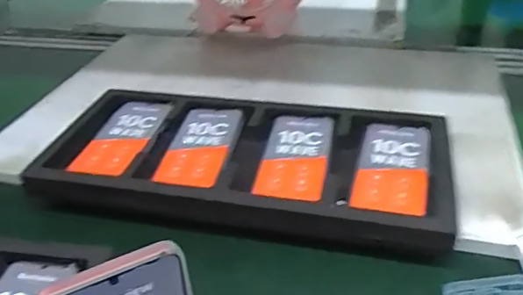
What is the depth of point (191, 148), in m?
0.630
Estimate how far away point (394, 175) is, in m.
0.578
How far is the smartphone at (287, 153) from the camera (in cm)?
60.5
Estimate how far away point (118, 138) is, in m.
0.652
